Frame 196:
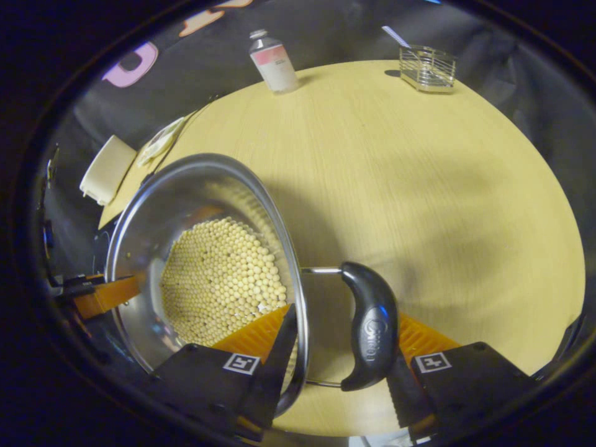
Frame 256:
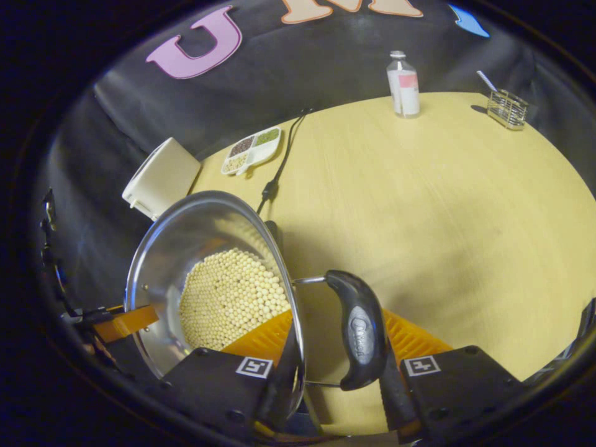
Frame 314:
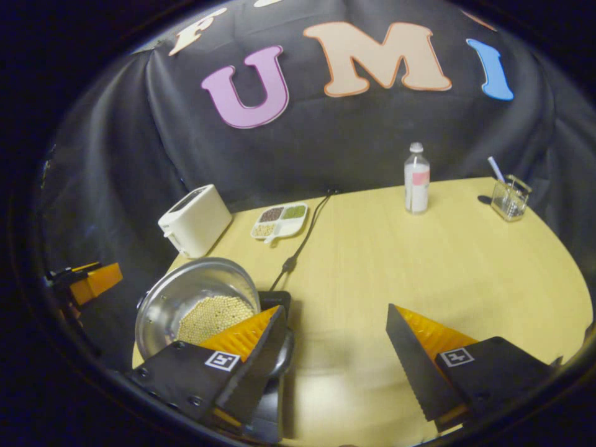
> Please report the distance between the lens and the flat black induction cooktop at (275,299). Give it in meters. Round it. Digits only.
0.31
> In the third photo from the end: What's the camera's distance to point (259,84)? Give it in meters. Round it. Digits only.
0.42
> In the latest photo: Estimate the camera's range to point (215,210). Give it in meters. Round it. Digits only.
0.60
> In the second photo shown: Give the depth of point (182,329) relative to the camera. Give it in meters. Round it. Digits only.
0.20
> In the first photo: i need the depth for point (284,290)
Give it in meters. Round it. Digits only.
0.16
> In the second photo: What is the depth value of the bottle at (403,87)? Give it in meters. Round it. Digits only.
0.27
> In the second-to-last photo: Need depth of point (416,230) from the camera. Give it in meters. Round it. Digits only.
0.22
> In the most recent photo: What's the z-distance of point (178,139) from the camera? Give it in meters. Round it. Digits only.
0.59
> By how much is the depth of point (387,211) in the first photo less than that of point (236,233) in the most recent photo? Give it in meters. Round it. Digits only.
0.46
